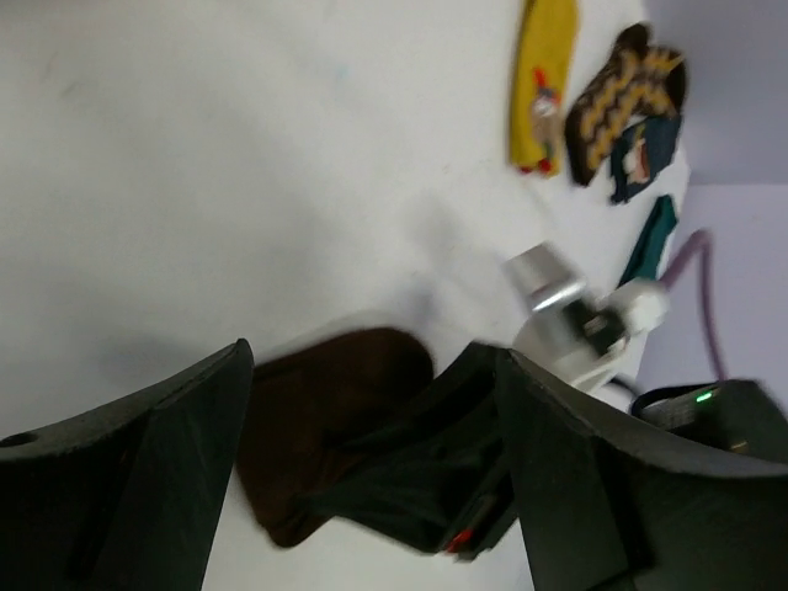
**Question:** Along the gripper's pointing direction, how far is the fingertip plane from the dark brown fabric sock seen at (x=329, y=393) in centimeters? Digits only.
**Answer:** 4.3

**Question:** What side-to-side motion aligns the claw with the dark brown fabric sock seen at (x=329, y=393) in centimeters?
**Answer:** left 2.8

